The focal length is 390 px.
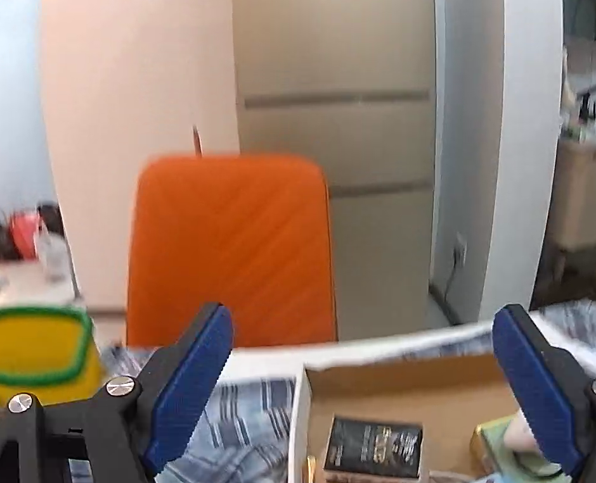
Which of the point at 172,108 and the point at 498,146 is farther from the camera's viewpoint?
the point at 172,108

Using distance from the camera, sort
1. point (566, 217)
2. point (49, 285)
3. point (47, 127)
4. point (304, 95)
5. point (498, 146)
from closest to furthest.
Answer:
point (304, 95), point (498, 146), point (566, 217), point (47, 127), point (49, 285)

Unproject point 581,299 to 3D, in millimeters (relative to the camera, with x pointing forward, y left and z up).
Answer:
(1509, -1344, -323)

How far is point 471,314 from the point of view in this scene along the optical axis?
4.482ft

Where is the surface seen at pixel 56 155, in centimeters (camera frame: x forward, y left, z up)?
(141.3, 105.2, 33.0)

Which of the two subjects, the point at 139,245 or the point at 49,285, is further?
the point at 49,285

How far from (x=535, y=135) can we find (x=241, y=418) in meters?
1.170

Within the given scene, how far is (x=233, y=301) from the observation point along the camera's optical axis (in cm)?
62.0

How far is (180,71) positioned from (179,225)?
3.135 feet

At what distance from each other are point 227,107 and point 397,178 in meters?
0.737

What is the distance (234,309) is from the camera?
0.624m

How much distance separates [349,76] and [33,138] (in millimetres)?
2889

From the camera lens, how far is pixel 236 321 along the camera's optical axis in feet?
2.069

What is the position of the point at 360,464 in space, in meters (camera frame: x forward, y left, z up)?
(0.226, -0.035, -0.149)

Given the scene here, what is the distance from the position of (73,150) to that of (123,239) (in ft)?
1.439

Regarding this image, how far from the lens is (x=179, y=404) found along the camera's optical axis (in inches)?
3.41

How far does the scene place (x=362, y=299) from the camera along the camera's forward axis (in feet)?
3.763

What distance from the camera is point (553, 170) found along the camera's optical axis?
108.9cm

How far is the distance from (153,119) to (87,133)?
0.309 meters

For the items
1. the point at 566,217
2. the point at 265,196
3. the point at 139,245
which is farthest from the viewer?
the point at 566,217

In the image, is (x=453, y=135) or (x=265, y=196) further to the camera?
(x=453, y=135)

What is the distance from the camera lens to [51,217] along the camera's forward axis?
2396 mm

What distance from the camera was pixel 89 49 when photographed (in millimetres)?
1251
